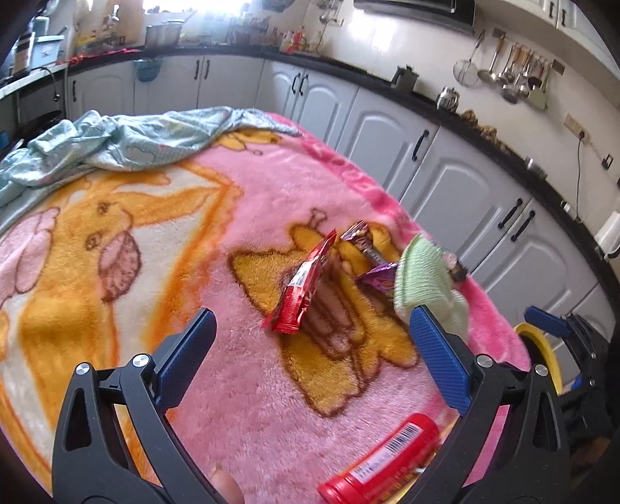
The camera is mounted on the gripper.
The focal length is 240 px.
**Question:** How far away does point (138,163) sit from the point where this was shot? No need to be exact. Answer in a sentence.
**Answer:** In this image, the depth of point (138,163) is roughly 26 centimeters.

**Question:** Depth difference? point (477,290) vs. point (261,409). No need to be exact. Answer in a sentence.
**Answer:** Along the optical axis, point (477,290) is offset behind point (261,409) by 15 centimeters.

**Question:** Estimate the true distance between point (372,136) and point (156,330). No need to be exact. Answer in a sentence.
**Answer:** Point (372,136) and point (156,330) sit about 98 centimeters from each other.

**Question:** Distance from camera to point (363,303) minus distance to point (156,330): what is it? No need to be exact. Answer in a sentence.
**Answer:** The additional distance from the camera to point (363,303), beyond point (156,330), is 8 centimeters.

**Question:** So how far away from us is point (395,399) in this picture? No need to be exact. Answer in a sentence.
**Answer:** The distance between the lens and point (395,399) is 16 centimeters.

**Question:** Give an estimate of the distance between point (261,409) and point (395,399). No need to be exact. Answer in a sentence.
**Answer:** The actual distance between point (261,409) and point (395,399) is close to 11 centimeters.

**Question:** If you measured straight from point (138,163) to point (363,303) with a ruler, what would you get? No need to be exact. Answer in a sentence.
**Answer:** The real-world distance between point (138,163) and point (363,303) is approximately 34 centimeters.

